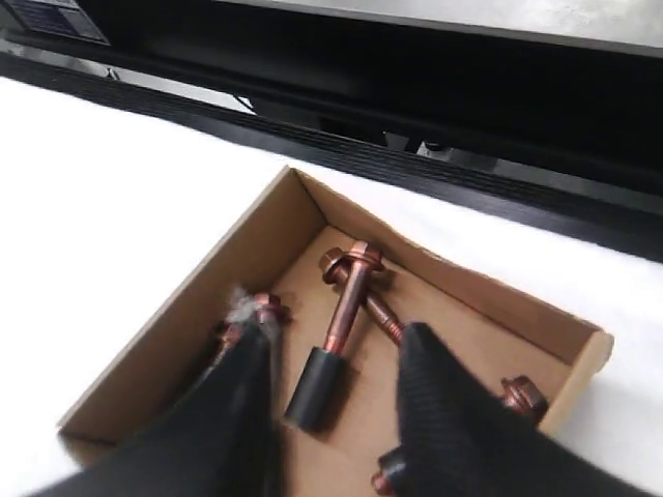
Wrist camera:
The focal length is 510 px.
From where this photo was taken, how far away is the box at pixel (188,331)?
Somewhere near 229 mm.
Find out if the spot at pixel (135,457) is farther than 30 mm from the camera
Yes
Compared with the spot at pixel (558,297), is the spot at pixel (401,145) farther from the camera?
Yes
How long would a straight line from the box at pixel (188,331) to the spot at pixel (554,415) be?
Just about 152 mm.
